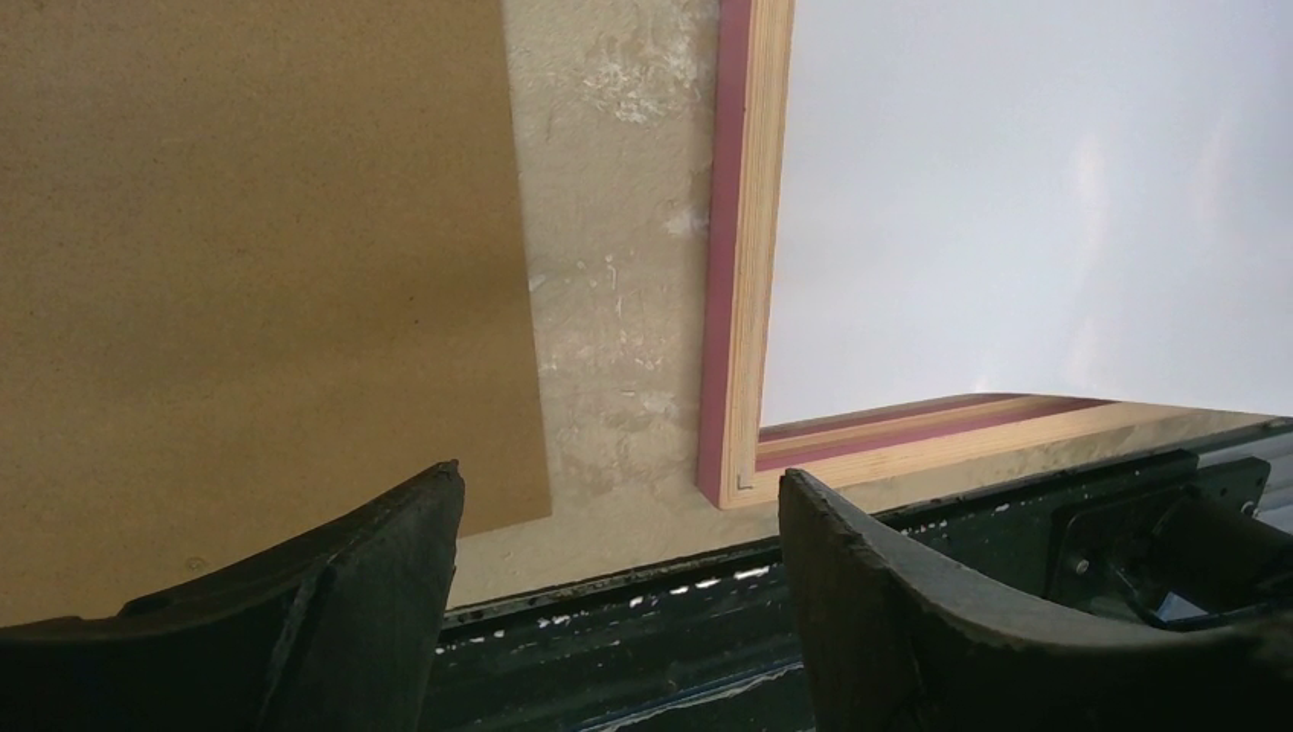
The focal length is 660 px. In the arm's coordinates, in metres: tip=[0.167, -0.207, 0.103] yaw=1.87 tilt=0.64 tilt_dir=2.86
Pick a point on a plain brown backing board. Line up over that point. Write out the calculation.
Plain brown backing board: at (267, 331)
Going straight down, the gripper lands at: (535, 370)
Gap right in the image ≈ -0.077 m
Gap up in the image ≈ 0.021 m
Image right, in the arm's axes = (cos(yaw), sin(yaw)) = (cos(1.87), sin(1.87)) = (-0.295, 0.956)
Image up, in the arm's axes = (-sin(yaw), cos(yaw)) = (-0.956, -0.295)
Move = gap right * image right + gap up * image up = -0.077 * (-0.295, 0.956) + 0.021 * (-0.956, -0.295) = (0.003, -0.080) m
Goal = tip + move = (0.167, -0.207) + (0.003, -0.080) = (0.170, -0.287) m
Distance to move = sqrt(0.003^2 + (-0.080)^2) = 0.080 m
Lined up to begin with (within 0.02 m)? 0.080 >= 0.02, so no
